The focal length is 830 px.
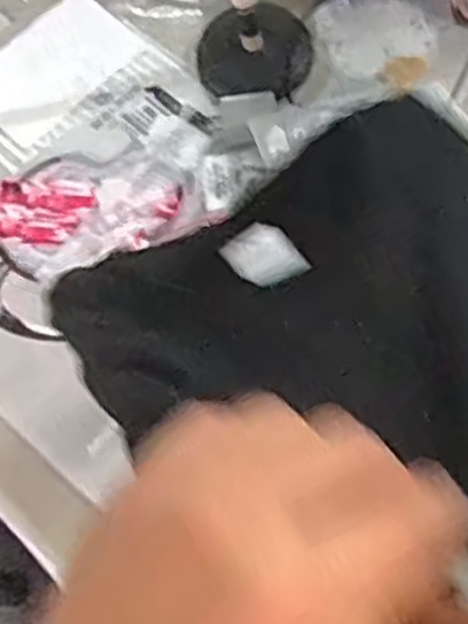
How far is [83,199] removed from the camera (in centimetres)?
72.5

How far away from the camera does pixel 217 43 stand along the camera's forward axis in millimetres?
745

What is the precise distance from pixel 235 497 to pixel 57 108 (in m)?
0.621

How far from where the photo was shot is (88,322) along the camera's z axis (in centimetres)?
40.7

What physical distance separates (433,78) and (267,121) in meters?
0.162

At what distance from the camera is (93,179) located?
0.730 meters

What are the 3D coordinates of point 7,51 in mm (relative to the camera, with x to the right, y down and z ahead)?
(-218, -251, 787)

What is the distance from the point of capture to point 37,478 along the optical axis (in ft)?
2.117

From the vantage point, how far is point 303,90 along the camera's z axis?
2.380 ft

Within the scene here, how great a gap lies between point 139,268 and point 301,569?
0.810 feet

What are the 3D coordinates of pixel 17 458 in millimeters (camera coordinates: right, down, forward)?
(-158, 104, 652)

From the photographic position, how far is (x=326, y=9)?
29.39 inches

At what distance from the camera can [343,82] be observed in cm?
72.0

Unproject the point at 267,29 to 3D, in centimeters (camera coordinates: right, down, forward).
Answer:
(3.1, -26.5, 74.7)

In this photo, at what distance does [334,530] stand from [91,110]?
61.4 cm

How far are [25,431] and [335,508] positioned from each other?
0.483m

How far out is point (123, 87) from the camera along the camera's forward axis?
0.758 meters
